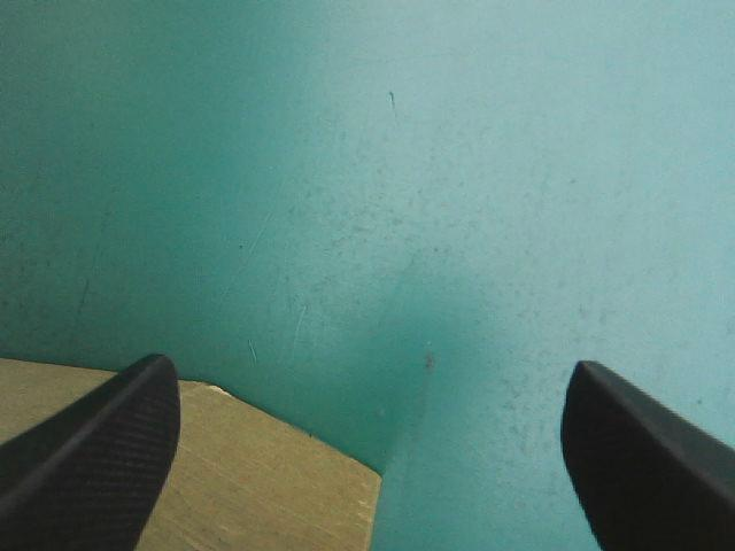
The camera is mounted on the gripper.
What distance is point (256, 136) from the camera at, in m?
0.316 meters
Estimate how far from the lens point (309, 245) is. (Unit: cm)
30.7 centimeters
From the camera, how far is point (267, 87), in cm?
31.8 centimeters
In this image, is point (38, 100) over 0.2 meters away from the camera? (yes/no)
yes
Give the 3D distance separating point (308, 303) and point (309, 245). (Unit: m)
0.032 meters
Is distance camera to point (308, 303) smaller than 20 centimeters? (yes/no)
no
